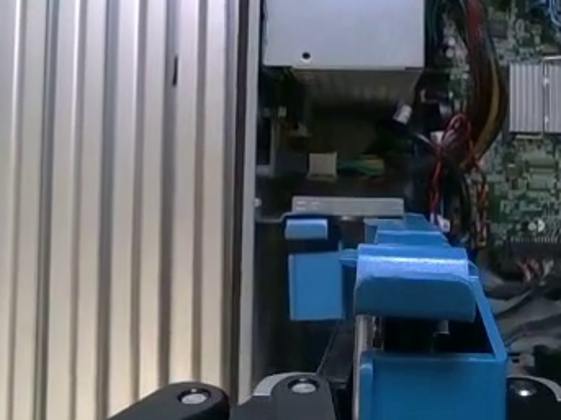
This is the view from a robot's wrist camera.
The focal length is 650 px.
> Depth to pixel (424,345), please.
109 mm
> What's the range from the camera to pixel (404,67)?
243 mm
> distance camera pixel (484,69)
312 mm
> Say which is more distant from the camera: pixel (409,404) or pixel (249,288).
pixel (249,288)
